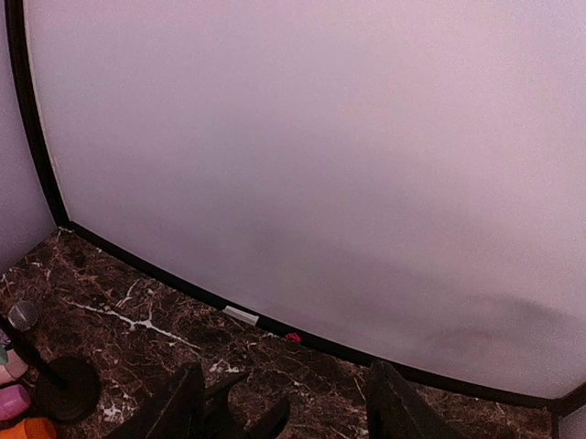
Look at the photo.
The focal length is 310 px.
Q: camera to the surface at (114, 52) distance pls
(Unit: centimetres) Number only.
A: 33.6
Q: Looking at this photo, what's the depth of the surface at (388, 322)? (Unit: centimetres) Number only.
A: 41.7
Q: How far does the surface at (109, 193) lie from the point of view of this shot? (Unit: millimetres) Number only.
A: 509
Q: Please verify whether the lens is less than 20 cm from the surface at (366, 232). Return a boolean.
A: false
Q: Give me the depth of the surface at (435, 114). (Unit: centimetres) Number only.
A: 25.0
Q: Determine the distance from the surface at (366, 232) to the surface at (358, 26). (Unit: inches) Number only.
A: 8.6
